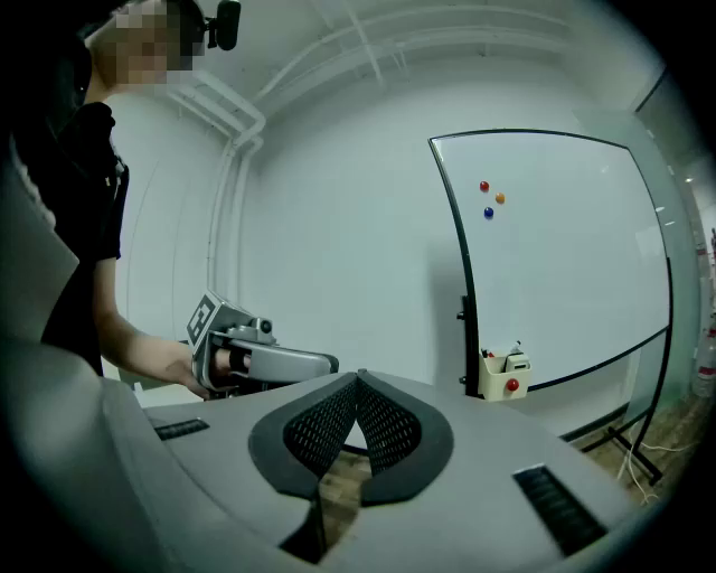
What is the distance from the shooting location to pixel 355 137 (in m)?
1.089

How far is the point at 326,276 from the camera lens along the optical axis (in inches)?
41.37

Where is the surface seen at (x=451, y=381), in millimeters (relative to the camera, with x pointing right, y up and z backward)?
(481, -499, -747)

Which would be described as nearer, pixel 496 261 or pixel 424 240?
pixel 496 261

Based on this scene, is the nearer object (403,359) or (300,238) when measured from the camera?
(403,359)

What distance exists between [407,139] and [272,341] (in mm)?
1386

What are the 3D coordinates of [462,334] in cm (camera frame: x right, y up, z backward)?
(51.8, -24.5, -75.2)

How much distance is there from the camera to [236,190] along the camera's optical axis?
1.203m

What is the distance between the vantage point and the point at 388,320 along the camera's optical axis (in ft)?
2.911

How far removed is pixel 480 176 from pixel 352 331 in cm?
91.5

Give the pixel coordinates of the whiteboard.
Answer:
(561, 251)

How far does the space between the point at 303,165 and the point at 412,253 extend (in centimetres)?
120.6

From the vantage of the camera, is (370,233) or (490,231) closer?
(490,231)

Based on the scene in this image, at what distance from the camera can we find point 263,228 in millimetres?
1319

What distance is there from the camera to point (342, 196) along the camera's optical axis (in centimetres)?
106.6

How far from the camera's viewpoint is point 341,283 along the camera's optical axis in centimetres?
100.8

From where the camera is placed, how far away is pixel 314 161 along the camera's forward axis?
120.1 cm

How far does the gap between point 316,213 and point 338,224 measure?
22.2 centimetres
